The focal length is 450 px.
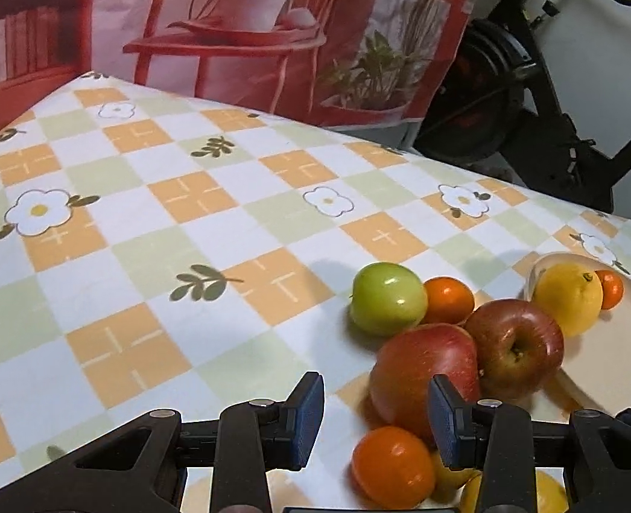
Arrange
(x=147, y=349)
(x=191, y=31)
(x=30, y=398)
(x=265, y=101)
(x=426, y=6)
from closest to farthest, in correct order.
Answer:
(x=30, y=398)
(x=147, y=349)
(x=191, y=31)
(x=265, y=101)
(x=426, y=6)

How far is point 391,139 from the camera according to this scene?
1.356 m

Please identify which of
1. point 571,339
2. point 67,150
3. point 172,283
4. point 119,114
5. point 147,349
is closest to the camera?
point 147,349

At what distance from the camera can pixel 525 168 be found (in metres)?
1.300

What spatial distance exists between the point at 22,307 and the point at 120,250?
79 mm

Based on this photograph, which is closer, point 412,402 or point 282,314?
point 412,402

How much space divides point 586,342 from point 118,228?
371 mm

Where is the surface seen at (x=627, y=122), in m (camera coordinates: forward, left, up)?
(1.167, -0.997, 0.457)

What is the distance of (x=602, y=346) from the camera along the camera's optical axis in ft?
1.042

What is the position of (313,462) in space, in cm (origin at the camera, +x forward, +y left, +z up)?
(21.1, 0.3, -10.3)

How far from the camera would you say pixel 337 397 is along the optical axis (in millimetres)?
244

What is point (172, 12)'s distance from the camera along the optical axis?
2.211ft

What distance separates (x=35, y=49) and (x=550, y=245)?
0.760m

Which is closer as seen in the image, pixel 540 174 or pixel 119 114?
pixel 119 114

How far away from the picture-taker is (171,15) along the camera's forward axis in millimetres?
680

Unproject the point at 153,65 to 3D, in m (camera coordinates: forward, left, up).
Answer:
(0.729, 0.300, 0.343)

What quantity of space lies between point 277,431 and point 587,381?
28.4 cm

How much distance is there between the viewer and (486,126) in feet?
4.310

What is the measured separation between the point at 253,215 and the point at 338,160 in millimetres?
138

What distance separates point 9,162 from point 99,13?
405 millimetres

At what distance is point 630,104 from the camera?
1143 mm

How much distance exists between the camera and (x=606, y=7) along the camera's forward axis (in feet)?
3.606

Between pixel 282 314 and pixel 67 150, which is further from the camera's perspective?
pixel 67 150
